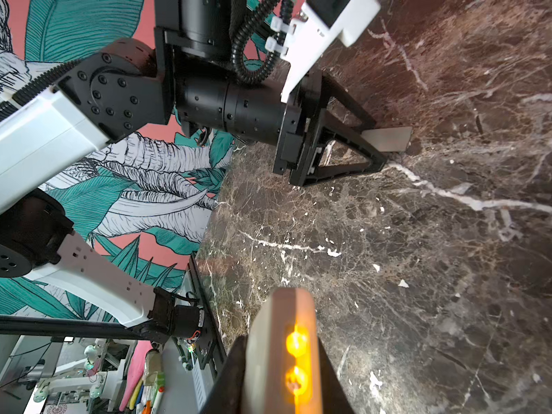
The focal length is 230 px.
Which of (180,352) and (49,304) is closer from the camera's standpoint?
(180,352)

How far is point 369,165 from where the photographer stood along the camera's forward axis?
0.221 meters

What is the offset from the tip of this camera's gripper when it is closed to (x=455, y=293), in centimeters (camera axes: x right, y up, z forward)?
(13.0, -0.4, 7.2)

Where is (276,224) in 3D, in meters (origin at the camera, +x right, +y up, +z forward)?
(0.000, -0.028, 0.395)

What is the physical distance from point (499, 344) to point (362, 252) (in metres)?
0.115

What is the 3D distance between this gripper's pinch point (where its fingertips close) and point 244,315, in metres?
0.331

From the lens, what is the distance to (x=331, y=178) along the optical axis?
22.7cm

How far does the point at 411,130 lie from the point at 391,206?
0.241 feet

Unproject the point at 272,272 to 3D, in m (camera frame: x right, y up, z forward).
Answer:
(-0.006, -0.097, 0.364)

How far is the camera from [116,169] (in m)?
0.668

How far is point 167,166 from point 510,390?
2.601 feet

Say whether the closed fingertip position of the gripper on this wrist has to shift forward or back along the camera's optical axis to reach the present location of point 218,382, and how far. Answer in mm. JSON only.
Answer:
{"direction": "back", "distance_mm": 28}

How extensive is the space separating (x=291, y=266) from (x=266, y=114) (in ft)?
0.647

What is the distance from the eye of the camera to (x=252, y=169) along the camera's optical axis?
563 millimetres

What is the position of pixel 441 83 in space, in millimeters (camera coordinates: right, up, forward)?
(155, 108, 222)

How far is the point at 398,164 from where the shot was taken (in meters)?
0.234

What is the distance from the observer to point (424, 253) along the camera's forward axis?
0.623 ft

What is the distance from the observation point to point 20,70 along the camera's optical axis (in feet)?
1.801

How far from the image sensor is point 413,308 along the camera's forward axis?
0.603 feet

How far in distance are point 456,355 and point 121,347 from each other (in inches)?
62.41

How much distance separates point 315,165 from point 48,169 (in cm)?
25.8

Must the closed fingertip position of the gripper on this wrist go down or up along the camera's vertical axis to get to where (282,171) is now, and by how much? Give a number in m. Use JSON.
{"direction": "up", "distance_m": 0.084}

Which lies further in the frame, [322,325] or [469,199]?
[322,325]

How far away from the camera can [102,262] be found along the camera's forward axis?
0.370 meters

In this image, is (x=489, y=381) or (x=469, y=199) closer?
(x=489, y=381)

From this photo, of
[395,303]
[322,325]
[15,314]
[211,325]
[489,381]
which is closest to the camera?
[489,381]

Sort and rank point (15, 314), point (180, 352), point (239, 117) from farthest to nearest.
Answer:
1. point (15, 314)
2. point (180, 352)
3. point (239, 117)
